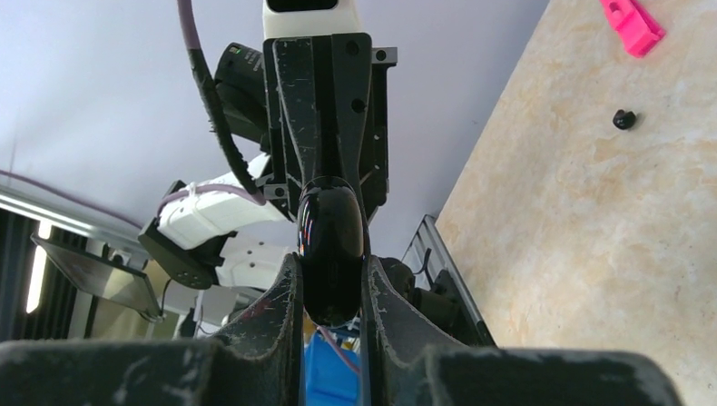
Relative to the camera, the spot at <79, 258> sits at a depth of 72.6 centimeters.
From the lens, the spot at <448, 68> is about 73.6 centimeters away.
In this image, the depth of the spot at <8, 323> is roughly 295.1 centimeters.
